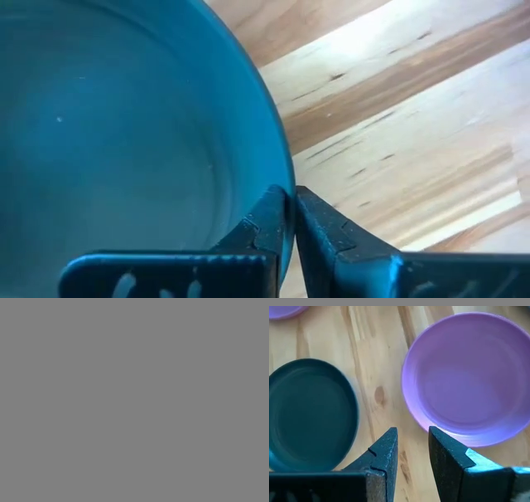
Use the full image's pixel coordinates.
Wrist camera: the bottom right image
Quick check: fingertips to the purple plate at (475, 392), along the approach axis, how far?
The purple plate at (475, 392) is 165 mm ahead.
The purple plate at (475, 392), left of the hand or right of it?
right
